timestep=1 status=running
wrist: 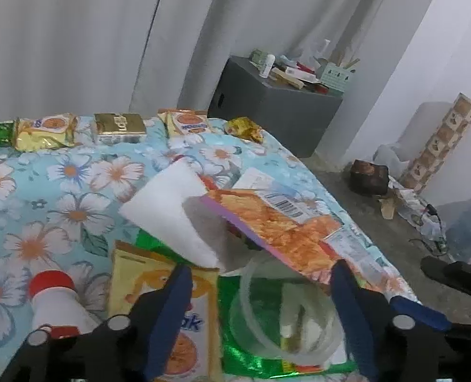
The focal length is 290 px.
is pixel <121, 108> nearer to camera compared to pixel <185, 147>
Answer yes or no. no
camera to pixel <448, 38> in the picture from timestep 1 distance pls 47.7 inches
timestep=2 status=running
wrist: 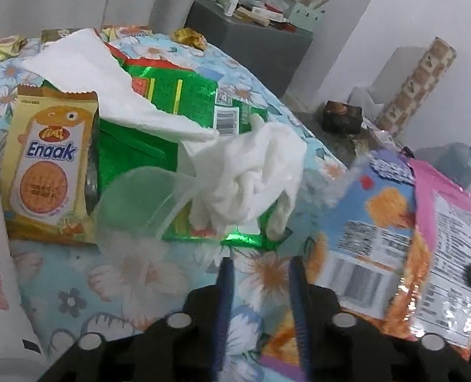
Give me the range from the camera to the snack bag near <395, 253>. 6.1 inches
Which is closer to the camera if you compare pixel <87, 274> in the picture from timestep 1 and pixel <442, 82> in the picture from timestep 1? pixel <87, 274> in the picture from timestep 1
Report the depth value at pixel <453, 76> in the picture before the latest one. 54.0 inches
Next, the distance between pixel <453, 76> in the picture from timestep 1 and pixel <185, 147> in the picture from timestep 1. 73.2 inches
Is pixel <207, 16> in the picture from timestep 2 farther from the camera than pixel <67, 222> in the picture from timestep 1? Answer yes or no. yes
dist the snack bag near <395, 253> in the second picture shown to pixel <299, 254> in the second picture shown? 3.5 inches
